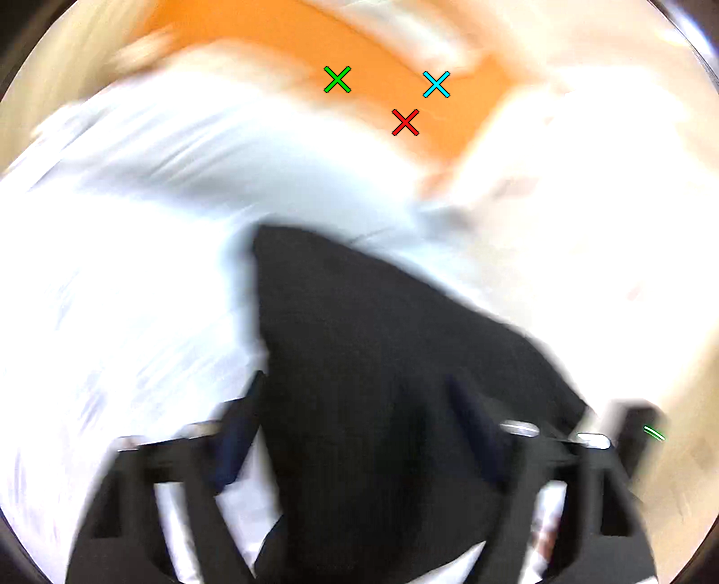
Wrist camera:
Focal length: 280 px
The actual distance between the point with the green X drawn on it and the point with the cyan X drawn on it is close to 0.71 m.
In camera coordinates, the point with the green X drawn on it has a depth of 1.29 m.
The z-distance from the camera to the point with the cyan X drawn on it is 1.45 m.
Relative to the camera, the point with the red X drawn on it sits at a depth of 1.54 m.
